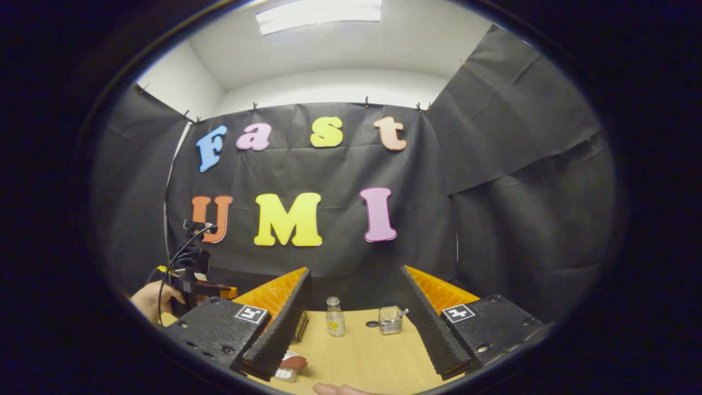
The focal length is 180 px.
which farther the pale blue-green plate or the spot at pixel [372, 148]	not in frame
